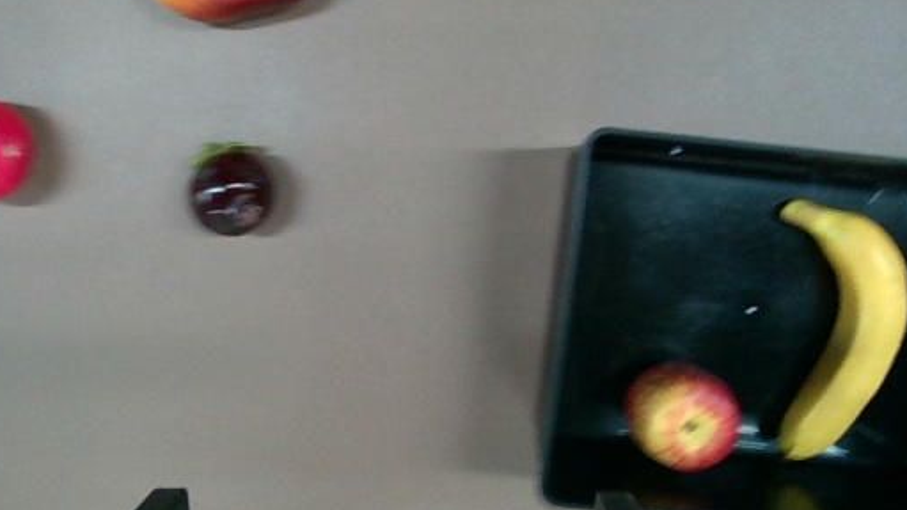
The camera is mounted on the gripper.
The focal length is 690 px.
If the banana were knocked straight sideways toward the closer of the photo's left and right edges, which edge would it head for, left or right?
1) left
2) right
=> 2) right
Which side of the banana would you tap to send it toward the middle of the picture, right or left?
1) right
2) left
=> 1) right
